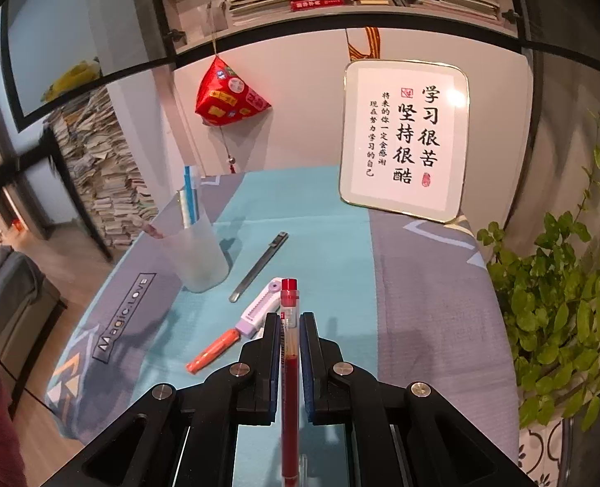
> From the camera, how far is pixel 278,174? Tell me briefly.
Close to 20.4 in.
> At what distance from the camera does pixel 388,372 appear? Tell me briefly.
Maybe 7.8 in.
> How far away from the viewer does pixel 215,381 sit? Tell me briefly.
Depth: 2.6 in.
> What's the depth of pixel 360,288 in this frame? Answer in a sentence.
I'd estimate 10.8 in.
> Pixel 402,406 — depth? Answer in a sentence.
The camera is 2.3 in from pixel 402,406.
> Depth estimate for pixel 117,242, please. Answer in a sentence.
It's roughly 51.5 in from the lens.
